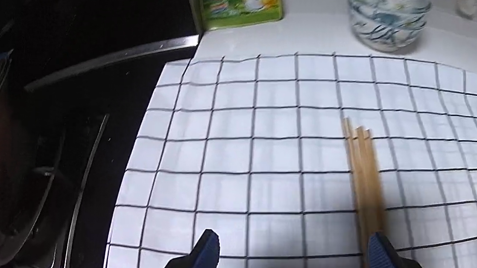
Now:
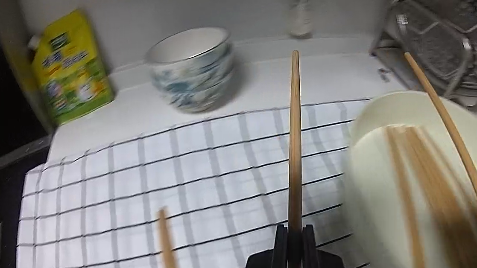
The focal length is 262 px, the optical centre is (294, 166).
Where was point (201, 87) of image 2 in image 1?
[407, 27]
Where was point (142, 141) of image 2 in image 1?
[335, 59]
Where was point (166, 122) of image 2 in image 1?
[355, 51]
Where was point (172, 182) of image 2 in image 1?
[372, 106]
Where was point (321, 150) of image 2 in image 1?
out of view
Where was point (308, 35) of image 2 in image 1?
[471, 16]
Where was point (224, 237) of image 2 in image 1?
[428, 169]
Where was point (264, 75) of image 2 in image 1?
[436, 40]
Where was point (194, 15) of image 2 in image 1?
out of view
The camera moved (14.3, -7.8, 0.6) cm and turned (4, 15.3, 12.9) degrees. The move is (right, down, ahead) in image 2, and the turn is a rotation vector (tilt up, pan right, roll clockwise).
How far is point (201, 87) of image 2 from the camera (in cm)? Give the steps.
Same point in image 1: (407, 27)
Lens distortion: too large to triangulate
Estimated depth ≈ 31.2 cm
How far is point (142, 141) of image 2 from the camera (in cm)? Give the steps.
Same point in image 1: (335, 59)
Lens distortion: too large to triangulate
Estimated depth ≈ 30.5 cm
